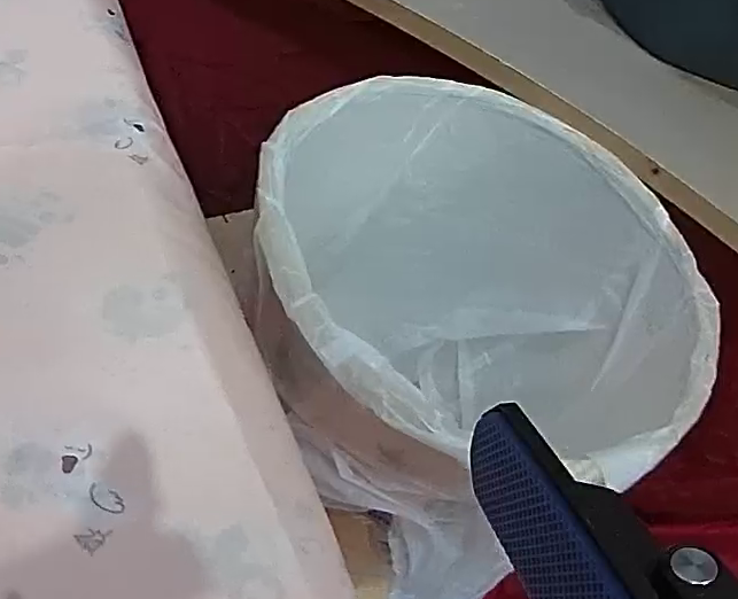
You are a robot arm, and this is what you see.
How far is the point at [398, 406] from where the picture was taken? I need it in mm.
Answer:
250
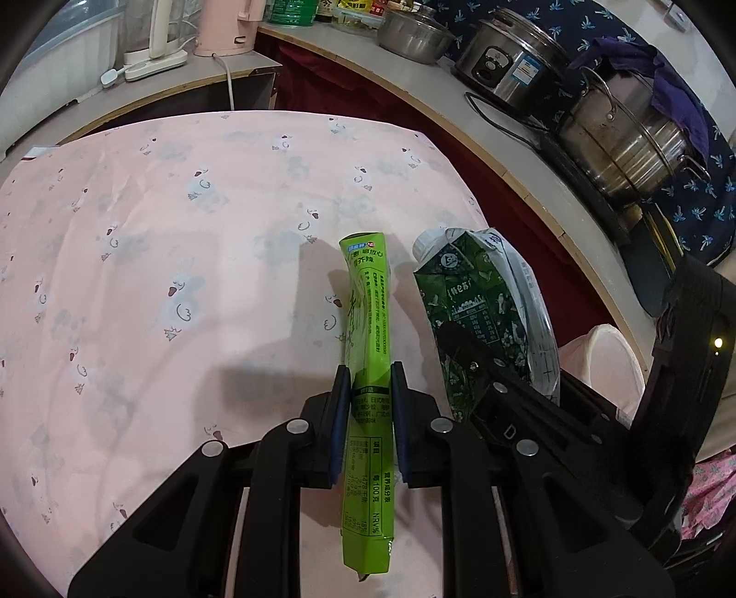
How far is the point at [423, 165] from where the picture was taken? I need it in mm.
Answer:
287
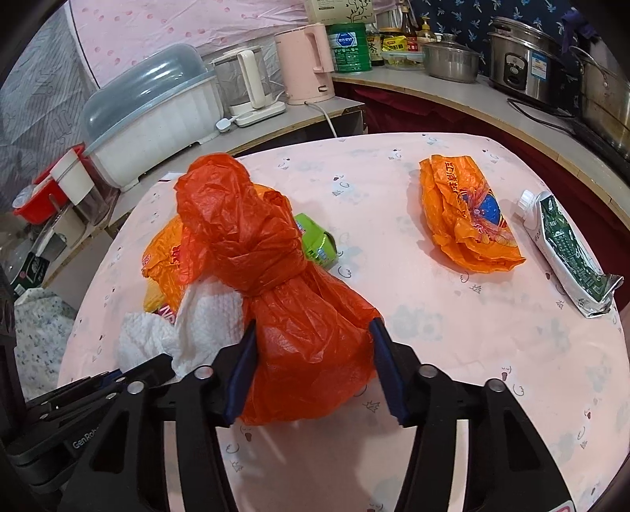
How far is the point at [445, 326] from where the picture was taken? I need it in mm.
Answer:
141
